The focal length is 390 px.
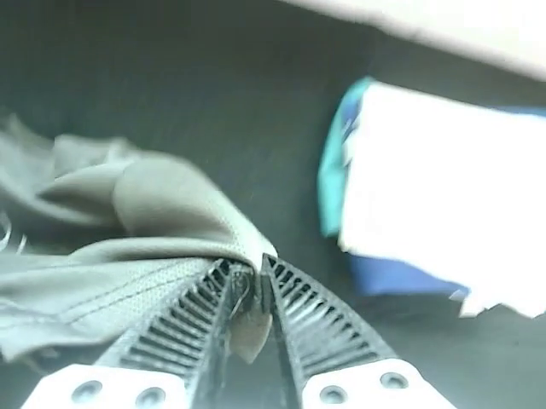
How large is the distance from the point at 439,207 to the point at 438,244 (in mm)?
27

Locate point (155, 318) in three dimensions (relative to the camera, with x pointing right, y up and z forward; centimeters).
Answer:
(-2.7, -2.9, 9.4)

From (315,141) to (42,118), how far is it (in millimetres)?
214

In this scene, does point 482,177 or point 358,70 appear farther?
point 358,70

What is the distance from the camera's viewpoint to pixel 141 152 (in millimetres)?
298

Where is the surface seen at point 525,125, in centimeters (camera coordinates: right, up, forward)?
(19.1, 5.5, 28.9)

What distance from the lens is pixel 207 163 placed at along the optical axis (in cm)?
30.6

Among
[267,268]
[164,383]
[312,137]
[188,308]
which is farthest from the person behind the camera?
[312,137]

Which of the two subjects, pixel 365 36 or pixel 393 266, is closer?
pixel 393 266

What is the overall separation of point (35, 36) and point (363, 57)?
0.939ft

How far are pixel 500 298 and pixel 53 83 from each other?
14.33 inches

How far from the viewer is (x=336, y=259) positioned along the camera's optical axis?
0.299m

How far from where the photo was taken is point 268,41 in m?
0.358

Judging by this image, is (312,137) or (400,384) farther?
(312,137)

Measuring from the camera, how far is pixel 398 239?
0.263 metres

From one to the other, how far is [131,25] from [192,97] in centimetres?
8.6

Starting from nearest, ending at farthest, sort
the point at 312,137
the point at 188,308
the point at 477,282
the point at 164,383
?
the point at 164,383
the point at 188,308
the point at 477,282
the point at 312,137

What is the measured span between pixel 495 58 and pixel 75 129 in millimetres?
411

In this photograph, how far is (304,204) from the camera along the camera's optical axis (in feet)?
1.016

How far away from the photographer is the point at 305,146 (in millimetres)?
328

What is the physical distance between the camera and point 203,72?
33.4 cm

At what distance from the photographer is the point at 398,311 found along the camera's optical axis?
29.6 centimetres

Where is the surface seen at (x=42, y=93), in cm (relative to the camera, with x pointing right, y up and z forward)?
(-17.5, 8.1, 30.0)
